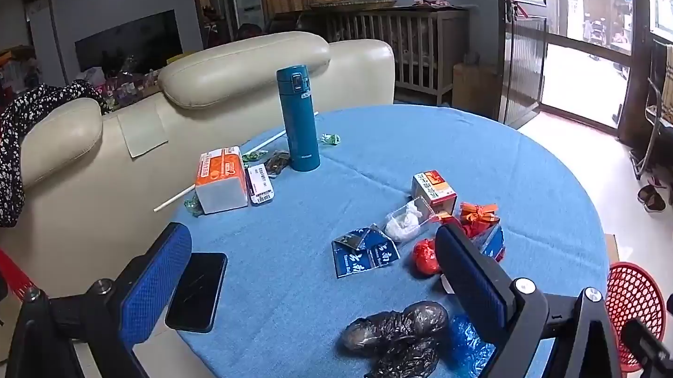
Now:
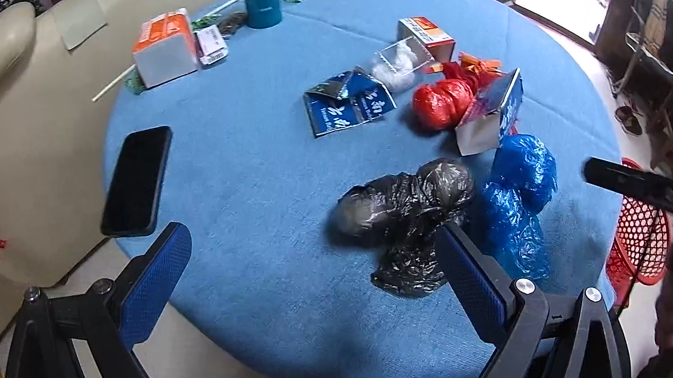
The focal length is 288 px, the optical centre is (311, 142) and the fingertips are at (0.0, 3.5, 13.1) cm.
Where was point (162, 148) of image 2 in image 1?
[219, 272]
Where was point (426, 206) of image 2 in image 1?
[404, 334]
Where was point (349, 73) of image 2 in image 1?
[367, 229]
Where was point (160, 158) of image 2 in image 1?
[217, 279]
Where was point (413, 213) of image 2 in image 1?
[394, 339]
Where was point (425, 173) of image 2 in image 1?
[407, 312]
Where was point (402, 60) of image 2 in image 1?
[410, 218]
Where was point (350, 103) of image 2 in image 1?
[367, 252]
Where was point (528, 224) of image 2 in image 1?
[484, 346]
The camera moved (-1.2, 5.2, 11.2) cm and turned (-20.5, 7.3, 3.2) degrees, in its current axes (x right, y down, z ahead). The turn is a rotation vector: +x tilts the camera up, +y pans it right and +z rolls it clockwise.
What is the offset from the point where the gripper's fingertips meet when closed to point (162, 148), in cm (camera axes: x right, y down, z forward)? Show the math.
In image 1: (219, 272)
Lens distortion: too large to triangulate
Depth: about 30.2 cm
Right of the camera: about -17.3 cm
Down from the camera: about 0.6 cm
From the fingertips = (right, down, depth) - fingertips = (-17.3, 0.6, 30.2) - (0.0, 3.5, 13.1) = (-17.3, -2.9, 17.1) cm
Between the fingers? no
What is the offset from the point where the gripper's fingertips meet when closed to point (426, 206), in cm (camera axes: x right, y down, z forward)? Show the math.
In image 1: (404, 334)
Lens distortion: too large to triangulate
Depth: about 19.0 cm
Right of the camera: about 8.2 cm
Down from the camera: about 4.5 cm
From the fingertips = (right, down, depth) - fingertips = (8.2, 4.5, 19.0) - (0.0, 3.5, 13.1) = (8.2, 1.0, 5.9) cm
Between the fingers? no
